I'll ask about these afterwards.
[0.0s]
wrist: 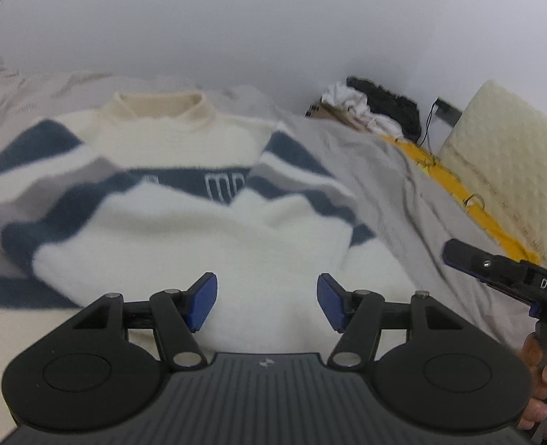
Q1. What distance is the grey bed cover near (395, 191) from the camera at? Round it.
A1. The camera is 23 inches from the grey bed cover near (395, 191).

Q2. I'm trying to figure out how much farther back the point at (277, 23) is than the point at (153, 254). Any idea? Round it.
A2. It's 27 inches farther away.

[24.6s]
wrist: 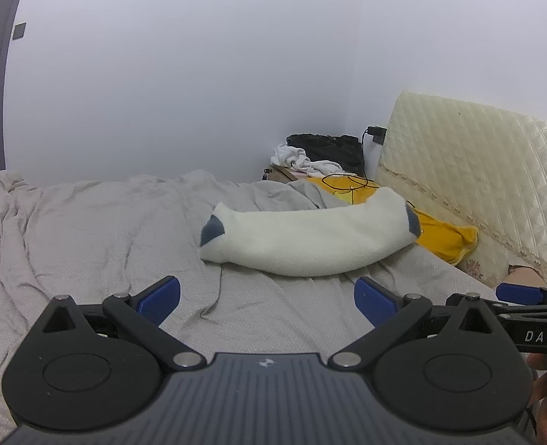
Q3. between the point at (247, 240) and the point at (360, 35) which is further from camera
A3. The point at (360, 35) is the more distant one.

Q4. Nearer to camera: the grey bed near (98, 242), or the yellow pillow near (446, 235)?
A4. Closer: the grey bed

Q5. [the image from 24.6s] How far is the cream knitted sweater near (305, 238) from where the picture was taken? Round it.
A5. Looks like 25 inches.

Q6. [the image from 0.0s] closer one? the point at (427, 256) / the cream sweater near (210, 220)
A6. The cream sweater near (210, 220) is in front.

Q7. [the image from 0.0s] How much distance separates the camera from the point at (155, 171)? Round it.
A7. 12 inches from the camera.

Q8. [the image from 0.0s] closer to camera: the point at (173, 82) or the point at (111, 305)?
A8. It looks like the point at (111, 305) is nearer.

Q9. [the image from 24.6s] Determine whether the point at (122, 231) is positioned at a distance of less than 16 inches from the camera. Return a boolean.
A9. False

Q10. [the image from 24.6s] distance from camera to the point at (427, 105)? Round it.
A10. Roughly 36 inches.

